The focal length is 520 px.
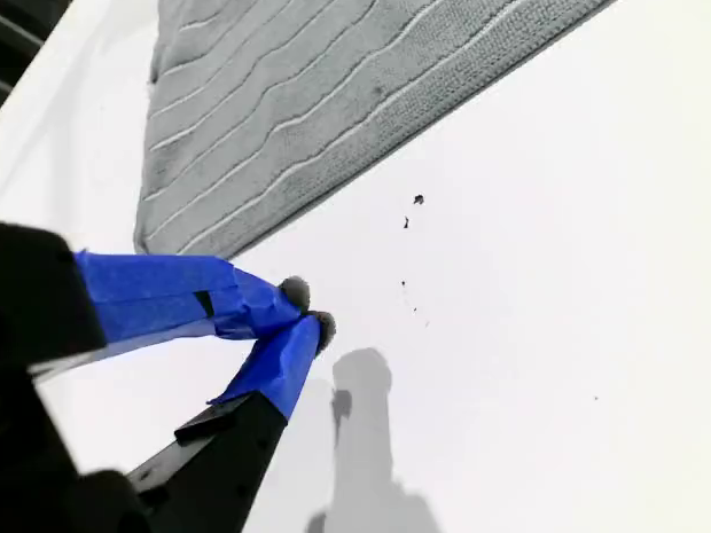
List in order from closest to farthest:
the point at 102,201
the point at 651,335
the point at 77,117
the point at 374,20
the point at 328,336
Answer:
the point at 651,335 < the point at 328,336 < the point at 374,20 < the point at 102,201 < the point at 77,117

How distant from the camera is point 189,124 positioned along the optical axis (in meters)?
0.274

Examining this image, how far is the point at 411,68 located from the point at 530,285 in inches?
3.65

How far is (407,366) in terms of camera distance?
0.145m

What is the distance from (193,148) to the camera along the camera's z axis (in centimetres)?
26.3

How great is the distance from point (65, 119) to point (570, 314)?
0.449 m

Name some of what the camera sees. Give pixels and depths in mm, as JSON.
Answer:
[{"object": "towel", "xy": [305, 96], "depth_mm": 215}]

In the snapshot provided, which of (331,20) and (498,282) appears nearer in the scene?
(498,282)

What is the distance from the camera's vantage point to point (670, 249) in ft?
0.377

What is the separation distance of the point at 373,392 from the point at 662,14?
0.418 ft

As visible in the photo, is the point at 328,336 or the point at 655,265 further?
the point at 328,336

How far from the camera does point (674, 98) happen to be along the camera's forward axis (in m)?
0.126

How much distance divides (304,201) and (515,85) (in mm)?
83

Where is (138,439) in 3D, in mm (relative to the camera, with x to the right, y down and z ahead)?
(-87, 70, 209)

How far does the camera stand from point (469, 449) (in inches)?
4.98

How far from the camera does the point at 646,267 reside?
11.6 cm

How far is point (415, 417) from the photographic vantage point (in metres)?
0.138

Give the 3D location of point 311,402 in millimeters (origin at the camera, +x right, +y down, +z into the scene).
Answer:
(-14, 43, 161)
